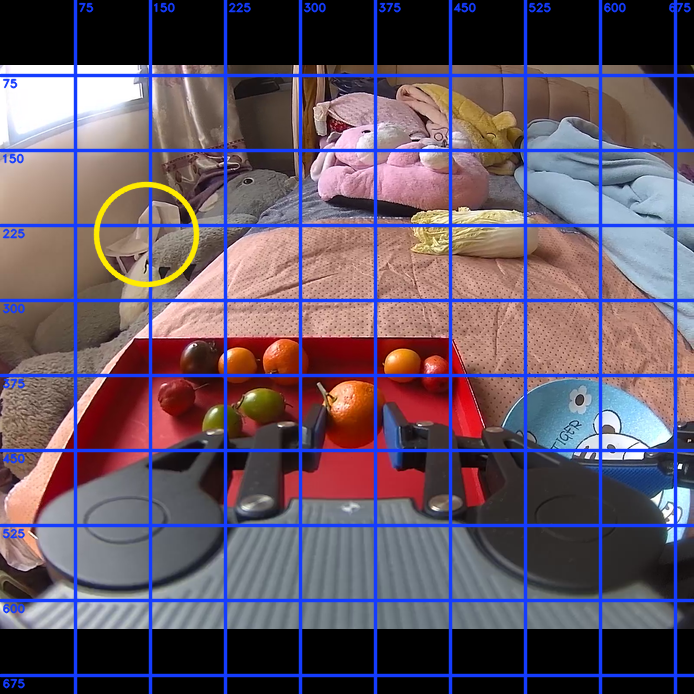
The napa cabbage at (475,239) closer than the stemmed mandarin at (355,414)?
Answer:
No
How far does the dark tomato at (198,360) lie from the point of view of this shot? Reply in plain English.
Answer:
Roughly 0.269 m.
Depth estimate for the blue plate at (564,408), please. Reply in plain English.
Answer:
Its depth is about 0.249 m.
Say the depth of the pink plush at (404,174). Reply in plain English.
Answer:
It's about 0.546 m away.
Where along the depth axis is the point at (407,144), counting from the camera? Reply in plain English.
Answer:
0.567 m from the camera.
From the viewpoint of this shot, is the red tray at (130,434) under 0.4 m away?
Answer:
Yes
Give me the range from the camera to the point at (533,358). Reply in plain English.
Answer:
I'd say 0.300 m.
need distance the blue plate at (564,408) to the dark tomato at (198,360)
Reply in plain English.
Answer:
About 0.342 m.
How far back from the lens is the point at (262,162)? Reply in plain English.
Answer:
Roughly 1.718 m from the viewpoint.
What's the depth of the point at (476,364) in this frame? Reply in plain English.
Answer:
Maybe 0.300 m.
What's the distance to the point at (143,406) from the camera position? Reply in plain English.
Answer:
It's 0.256 m away.
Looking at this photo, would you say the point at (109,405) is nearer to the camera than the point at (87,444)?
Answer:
No
